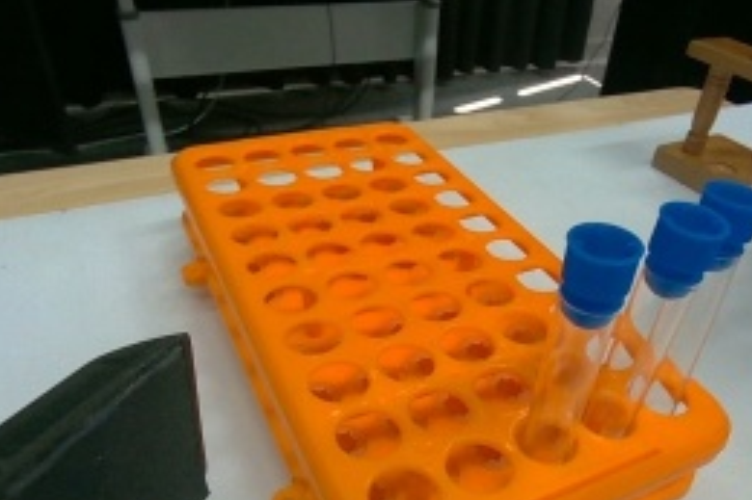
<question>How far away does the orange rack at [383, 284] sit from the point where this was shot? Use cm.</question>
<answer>about 23.1cm</answer>
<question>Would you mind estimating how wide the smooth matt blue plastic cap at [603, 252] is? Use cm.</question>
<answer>about 1.4cm</answer>
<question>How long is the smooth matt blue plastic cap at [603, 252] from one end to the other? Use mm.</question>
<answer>about 22mm</answer>
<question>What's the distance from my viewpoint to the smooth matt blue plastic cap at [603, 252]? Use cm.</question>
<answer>about 13.6cm</answer>
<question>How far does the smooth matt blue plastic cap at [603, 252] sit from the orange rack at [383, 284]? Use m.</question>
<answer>about 0.110m</answer>
